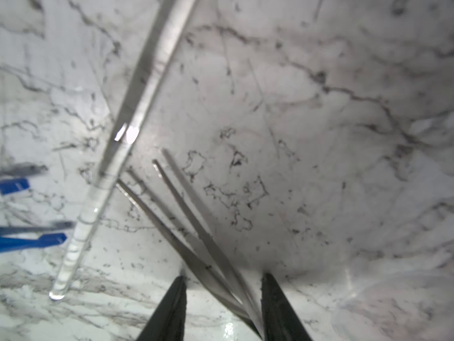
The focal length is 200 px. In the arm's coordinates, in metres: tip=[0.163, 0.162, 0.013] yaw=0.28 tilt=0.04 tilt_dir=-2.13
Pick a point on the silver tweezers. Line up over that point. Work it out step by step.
Silver tweezers: at (215, 252)
Going straight down, the gripper lands at: (218, 284)
Error right in the picture ≈ -0.001 m
Error up in the picture ≈ 0.019 m
Picture right, in the arm's axes = (cos(yaw), sin(yaw)) = (cos(0.28), sin(0.28)) = (0.961, 0.276)
Picture up, in the arm's axes = (-sin(yaw), cos(yaw)) = (-0.276, 0.961)
Move = error right * picture right + error up * picture up = -0.001 * (0.961, 0.276) + 0.019 * (-0.276, 0.961) = (-0.006, 0.018) m
New position = tip + move = (0.163, 0.162) + (-0.006, 0.018) = (0.157, 0.180) m
Length of the move = sqrt((-0.006)^2 + 0.018^2) = 0.019 m
Already lined up (within 0.02 m)? 0.019 < 0.02, so yes
